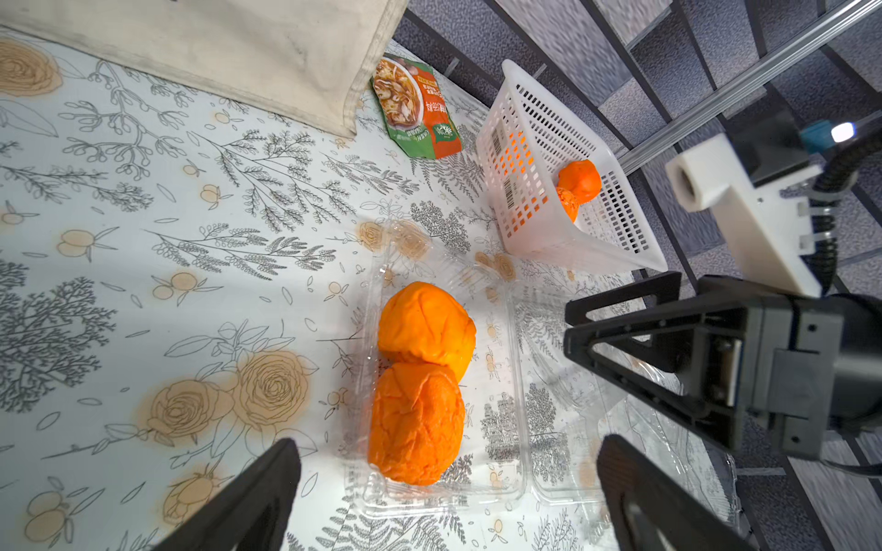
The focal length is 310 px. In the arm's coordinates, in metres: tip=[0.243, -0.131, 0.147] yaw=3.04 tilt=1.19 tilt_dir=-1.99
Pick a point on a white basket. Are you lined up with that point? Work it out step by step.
White basket: at (522, 203)
Going straight down, the gripper lands at: (306, 474)
Offset right in the picture ≈ 0.163 m
Offset up in the picture ≈ 0.259 m
Picture right, in the arm's axes = (cos(yaw), sin(yaw)) = (cos(3.04), sin(3.04)) = (-0.995, 0.101)
Picture up, in the arm's axes = (-sin(yaw), cos(yaw)) = (-0.101, -0.995)
Move = offset right · picture right + offset up · picture up = 0.163 · (-0.995, 0.101) + 0.259 · (-0.101, -0.995) = (-0.188, -0.241) m
New position = tip + move = (0.243, -0.131) + (-0.188, -0.241) = (0.055, -0.372) m
Distance to move = √((-0.188)² + (-0.241)²) = 0.306 m
Lined up (within 0.02 m)? 0.306 ≥ 0.02, so no
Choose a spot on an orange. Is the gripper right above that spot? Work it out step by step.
Orange: at (418, 419)
Going straight down, the gripper lands at: (306, 474)
Offset right in the picture ≈ 0.039 m
Offset up in the picture ≈ 0.024 m
Picture right, in the arm's axes = (cos(yaw), sin(yaw)) = (cos(3.04), sin(3.04)) = (-0.995, 0.101)
Picture up, in the arm's axes = (-sin(yaw), cos(yaw)) = (-0.101, -0.995)
Move = offset right · picture right + offset up · picture up = 0.039 · (-0.995, 0.101) + 0.024 · (-0.101, -0.995) = (-0.041, -0.020) m
New position = tip + move = (0.243, -0.131) + (-0.041, -0.020) = (0.202, -0.151) m
Distance to move = √((-0.041)² + (-0.020)²) = 0.046 m
Lined up (within 0.02 m)? 0.046 ≥ 0.02, so no
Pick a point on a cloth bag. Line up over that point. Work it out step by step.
Cloth bag: at (289, 56)
Going straight down, the gripper lands at: (306, 474)
Offset right in the picture ≈ -0.096 m
Offset up in the picture ≈ 0.266 m
Picture right, in the arm's axes = (cos(yaw), sin(yaw)) = (cos(3.04), sin(3.04)) = (-0.995, 0.101)
Picture up, in the arm's axes = (-sin(yaw), cos(yaw)) = (-0.101, -0.995)
Move = offset right · picture right + offset up · picture up = -0.096 · (-0.995, 0.101) + 0.266 · (-0.101, -0.995) = (0.069, -0.274) m
New position = tip + move = (0.243, -0.131) + (0.069, -0.274) = (0.312, -0.405) m
Distance to move = √(0.069² + (-0.274)²) = 0.283 m
Lined up already (within 0.02 m)? 0.283 ≥ 0.02, so no
